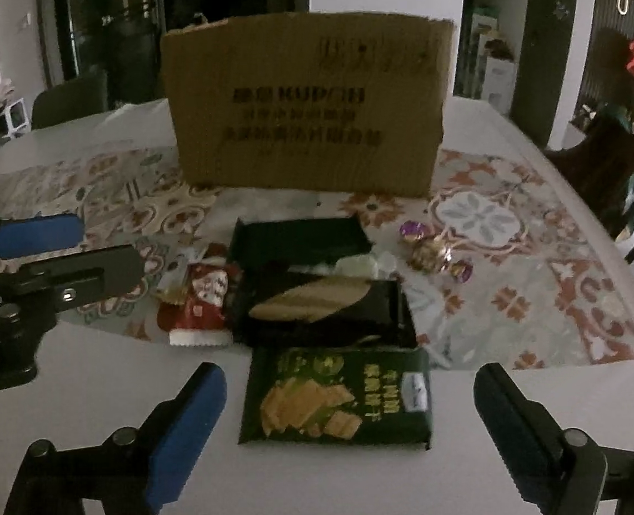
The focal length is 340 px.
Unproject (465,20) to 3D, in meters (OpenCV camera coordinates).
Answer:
(1.584, -2.692, 2.904)

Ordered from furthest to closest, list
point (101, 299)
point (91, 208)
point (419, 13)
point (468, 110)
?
point (419, 13) > point (468, 110) > point (91, 208) > point (101, 299)

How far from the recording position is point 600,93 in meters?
1.564

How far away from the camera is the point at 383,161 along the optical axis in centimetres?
26.5

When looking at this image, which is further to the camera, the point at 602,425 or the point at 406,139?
the point at 406,139

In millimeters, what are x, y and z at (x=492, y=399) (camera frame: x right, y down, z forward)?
(52, 43, 87)

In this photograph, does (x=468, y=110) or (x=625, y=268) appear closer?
(x=625, y=268)

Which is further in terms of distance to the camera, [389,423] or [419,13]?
[419,13]

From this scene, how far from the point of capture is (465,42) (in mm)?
2974

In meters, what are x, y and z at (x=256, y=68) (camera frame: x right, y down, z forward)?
(-0.048, -0.142, 0.227)

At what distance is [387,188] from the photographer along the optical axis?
0.281 meters

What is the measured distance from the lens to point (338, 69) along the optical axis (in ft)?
0.716

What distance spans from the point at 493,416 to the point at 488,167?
12.71 inches

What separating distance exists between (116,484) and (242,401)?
10.3 cm

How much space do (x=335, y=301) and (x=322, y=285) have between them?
0.013 meters

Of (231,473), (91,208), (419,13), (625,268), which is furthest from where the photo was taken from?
(419,13)

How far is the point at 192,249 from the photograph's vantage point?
0.762 feet

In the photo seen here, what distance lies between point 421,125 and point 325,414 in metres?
0.208

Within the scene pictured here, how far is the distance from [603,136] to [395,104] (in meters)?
0.474

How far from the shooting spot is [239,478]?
12.4 cm

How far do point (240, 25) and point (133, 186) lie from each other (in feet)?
0.701

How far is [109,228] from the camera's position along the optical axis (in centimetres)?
27.4

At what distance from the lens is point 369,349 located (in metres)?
0.162
